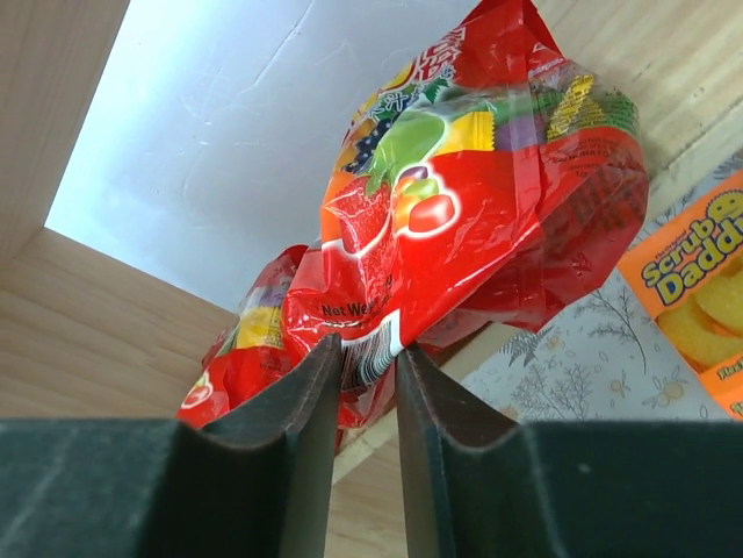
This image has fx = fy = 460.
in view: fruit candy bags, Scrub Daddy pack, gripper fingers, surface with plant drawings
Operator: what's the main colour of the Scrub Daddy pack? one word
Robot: orange
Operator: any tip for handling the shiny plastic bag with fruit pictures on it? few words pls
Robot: grip gently, don't tear the plastic
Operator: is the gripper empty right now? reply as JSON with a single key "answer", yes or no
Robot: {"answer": "no"}
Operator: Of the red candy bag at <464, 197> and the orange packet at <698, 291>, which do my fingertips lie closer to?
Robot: the red candy bag
